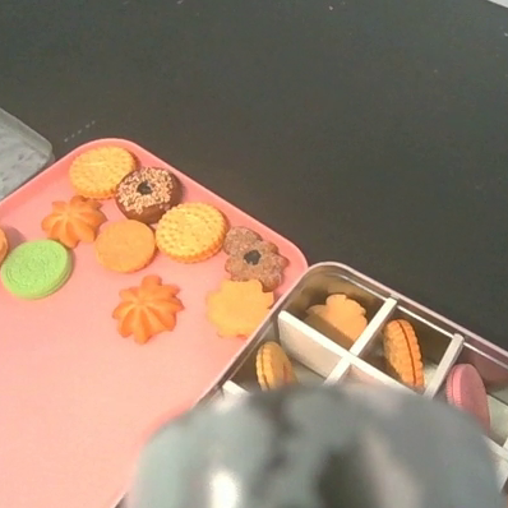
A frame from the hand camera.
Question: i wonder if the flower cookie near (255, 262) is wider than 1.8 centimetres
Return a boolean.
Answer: True

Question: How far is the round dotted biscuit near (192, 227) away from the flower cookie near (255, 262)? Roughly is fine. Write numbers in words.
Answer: Five centimetres.

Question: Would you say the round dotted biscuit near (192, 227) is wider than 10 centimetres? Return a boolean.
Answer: False

